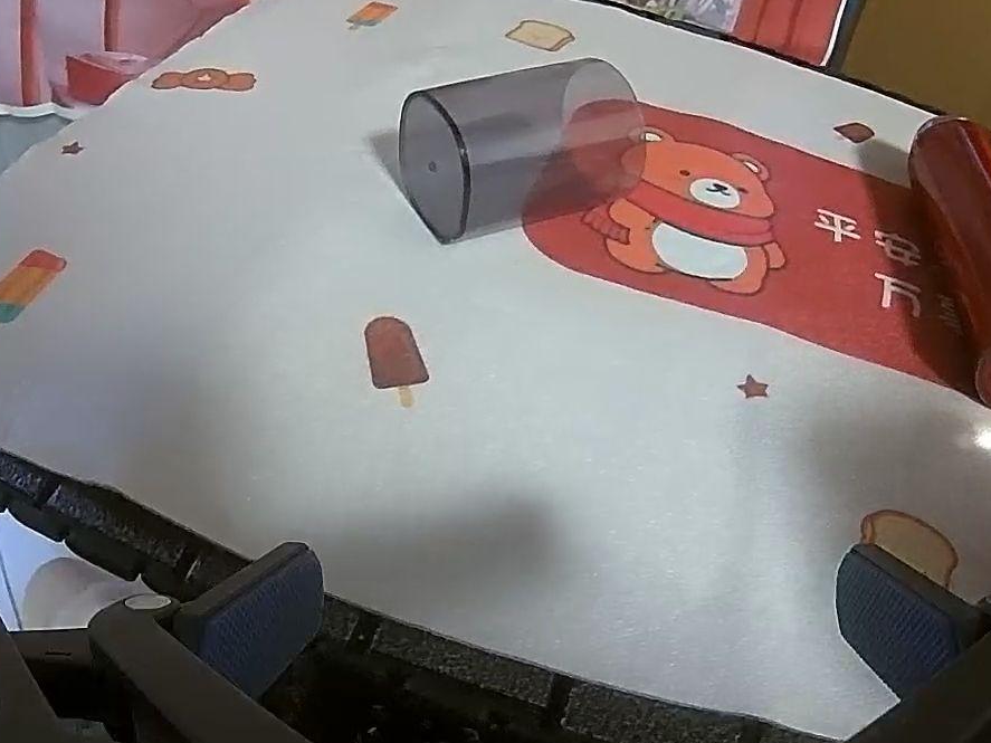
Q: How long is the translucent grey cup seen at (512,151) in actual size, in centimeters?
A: 11.4 cm
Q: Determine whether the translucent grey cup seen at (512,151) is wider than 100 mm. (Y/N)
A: N
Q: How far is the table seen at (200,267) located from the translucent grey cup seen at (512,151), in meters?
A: 0.139 m
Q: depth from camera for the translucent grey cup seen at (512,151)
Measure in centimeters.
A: 33.7 cm
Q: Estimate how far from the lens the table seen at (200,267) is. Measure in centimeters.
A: 32.1 cm
